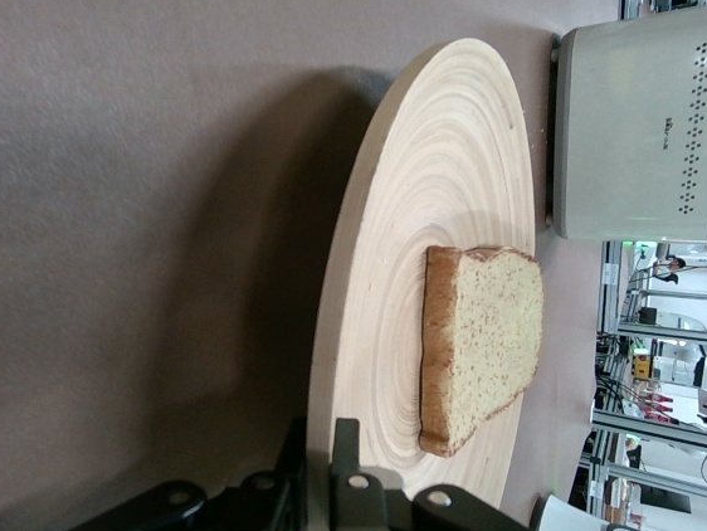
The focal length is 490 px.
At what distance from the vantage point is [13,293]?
0.110 metres

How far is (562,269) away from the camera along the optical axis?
29.08 inches

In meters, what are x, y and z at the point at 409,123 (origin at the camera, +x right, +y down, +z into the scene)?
(0.023, -0.058, 0.203)

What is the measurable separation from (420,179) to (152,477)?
0.167m

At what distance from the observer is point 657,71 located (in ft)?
1.677

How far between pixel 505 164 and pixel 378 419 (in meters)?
0.180

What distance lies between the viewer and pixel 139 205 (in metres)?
0.135

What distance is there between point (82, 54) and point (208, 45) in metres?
0.042

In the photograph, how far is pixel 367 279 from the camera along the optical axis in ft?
0.665

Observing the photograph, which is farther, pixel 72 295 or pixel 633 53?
pixel 633 53

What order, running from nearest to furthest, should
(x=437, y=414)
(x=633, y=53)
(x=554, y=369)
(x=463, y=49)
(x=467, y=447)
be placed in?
(x=463, y=49) → (x=437, y=414) → (x=467, y=447) → (x=633, y=53) → (x=554, y=369)

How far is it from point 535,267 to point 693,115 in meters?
0.303

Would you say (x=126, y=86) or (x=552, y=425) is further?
(x=552, y=425)

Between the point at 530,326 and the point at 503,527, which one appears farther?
the point at 530,326

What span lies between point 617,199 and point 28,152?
23.01 inches

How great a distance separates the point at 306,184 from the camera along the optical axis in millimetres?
198

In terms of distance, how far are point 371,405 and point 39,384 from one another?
13.9 cm

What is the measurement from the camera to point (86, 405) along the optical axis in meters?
0.125

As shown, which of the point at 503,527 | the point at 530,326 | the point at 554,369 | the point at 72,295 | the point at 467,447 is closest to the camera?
the point at 503,527

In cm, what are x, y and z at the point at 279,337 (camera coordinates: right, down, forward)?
(-2.9, 2.8, 18.9)

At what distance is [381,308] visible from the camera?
0.223 meters

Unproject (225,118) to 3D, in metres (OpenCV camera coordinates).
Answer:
(-0.042, -0.048, 0.160)

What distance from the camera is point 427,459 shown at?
0.914ft
